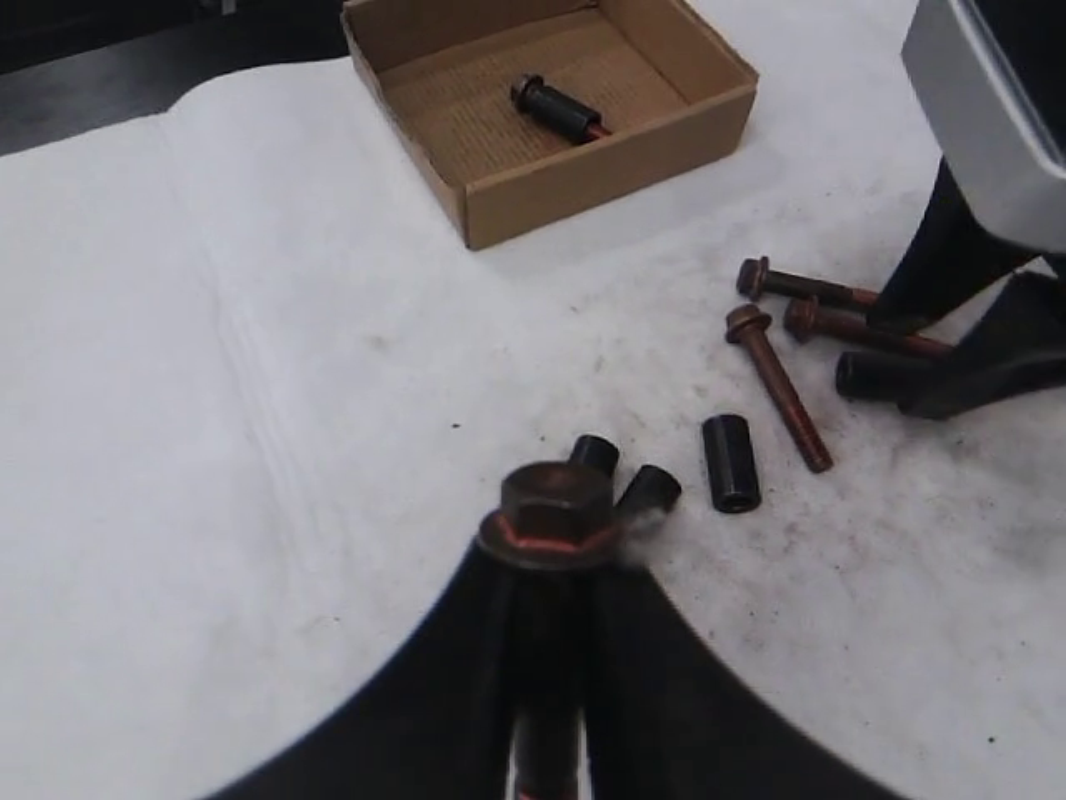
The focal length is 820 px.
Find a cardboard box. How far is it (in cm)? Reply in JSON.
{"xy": [585, 167], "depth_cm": 37.1}
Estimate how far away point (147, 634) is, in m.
0.284
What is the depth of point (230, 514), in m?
0.309
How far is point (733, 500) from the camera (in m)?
0.304
